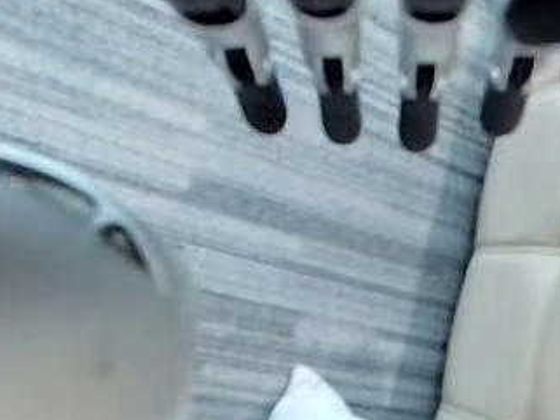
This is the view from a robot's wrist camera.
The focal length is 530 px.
### Find the distance between the point at (72, 251) and the camera. Measure in centimetres.
I'd estimate 18.1cm.

### From the camera's point of view, which is nearer: the point at (42, 351) or the point at (321, 230)?
The nearer one is the point at (42, 351).

### Give me the range from the camera to the point at (142, 51). Measure in centimetres.
Depth: 53.5cm.

